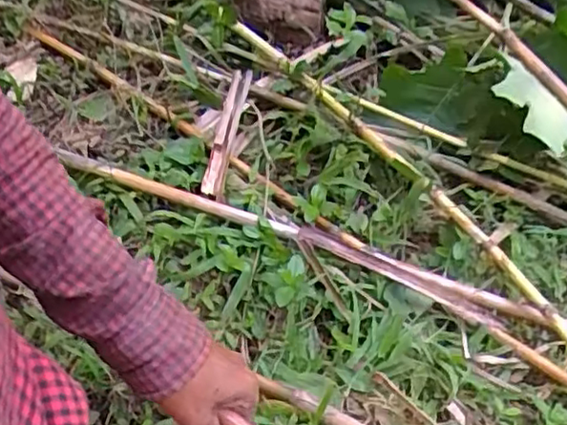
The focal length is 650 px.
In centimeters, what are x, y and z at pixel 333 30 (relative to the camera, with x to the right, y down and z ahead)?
(7.5, -27.2, 98.2)

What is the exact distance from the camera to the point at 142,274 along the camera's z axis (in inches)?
16.81

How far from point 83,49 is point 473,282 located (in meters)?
0.63

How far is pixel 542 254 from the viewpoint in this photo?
75.9 cm

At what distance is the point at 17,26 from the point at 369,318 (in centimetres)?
64.7

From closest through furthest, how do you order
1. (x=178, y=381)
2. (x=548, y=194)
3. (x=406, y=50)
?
(x=178, y=381) < (x=548, y=194) < (x=406, y=50)

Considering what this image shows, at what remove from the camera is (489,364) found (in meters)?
0.65

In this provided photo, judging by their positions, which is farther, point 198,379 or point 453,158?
point 453,158

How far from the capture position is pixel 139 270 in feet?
1.40

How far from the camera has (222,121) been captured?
2.661 ft

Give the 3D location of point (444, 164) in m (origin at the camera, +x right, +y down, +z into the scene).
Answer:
(0.201, -0.059, 0.814)

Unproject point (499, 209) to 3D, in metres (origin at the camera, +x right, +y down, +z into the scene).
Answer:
(0.262, -0.003, 0.786)

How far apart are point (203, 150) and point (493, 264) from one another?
36.4 cm

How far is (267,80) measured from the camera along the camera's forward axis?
90.0 centimetres

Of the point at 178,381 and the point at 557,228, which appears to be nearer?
the point at 178,381

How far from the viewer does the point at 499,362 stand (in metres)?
0.65

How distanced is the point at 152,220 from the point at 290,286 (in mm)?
195

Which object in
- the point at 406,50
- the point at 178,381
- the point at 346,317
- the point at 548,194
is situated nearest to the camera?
the point at 178,381

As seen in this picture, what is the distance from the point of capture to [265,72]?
3.041 ft

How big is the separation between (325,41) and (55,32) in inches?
15.77

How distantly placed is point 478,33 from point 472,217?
35.5 cm

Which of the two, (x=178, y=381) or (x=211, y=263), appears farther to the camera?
(x=211, y=263)

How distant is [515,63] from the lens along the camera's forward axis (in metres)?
0.82
